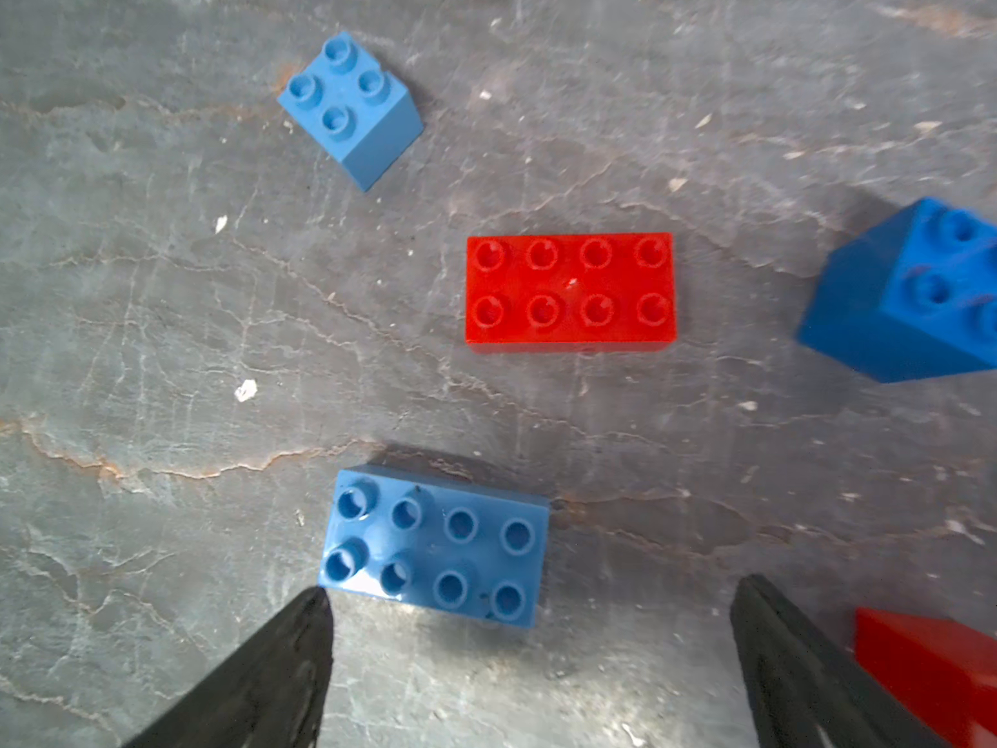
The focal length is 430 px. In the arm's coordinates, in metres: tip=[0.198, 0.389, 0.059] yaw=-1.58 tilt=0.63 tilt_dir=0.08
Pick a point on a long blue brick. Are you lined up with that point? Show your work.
Long blue brick: at (435, 546)
Where the gripper would land if lowered vertically: (538, 583)
Offset right in the image ≈ -0.031 m
Offset up in the image ≈ 0.009 m
Image right, in the arm's axes = (cos(yaw), sin(yaw)) = (cos(-1.58), sin(-1.58)) = (-0.009, -1.000)
Image up, in the arm's axes = (-sin(yaw), cos(yaw)) = (1.000, -0.009)
Move = offset right · image right + offset up · image up = -0.031 · (-0.009, -1.000) + 0.009 · (1.000, -0.009) = (0.009, 0.031) m
Goal = tip + move = (0.198, 0.389) + (0.009, 0.031) = (0.207, 0.420) m
Length of the move = √(0.009² + 0.031²) = 0.032 m
Lined up (within 0.02 m)? 0.032 ≥ 0.02, so no
